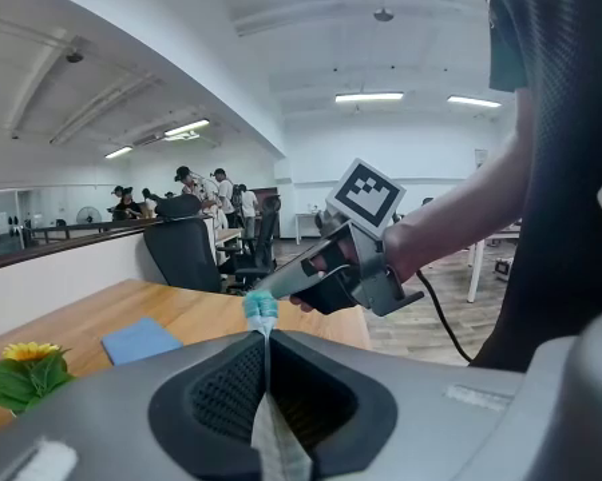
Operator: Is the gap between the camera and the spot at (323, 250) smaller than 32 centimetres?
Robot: yes
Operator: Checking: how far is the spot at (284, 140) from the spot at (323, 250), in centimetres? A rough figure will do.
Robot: 456 centimetres
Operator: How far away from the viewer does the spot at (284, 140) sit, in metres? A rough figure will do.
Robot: 4.17 metres
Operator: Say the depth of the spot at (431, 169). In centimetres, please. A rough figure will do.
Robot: 409 centimetres
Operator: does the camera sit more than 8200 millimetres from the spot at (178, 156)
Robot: no
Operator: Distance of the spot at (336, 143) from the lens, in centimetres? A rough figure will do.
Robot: 430 centimetres
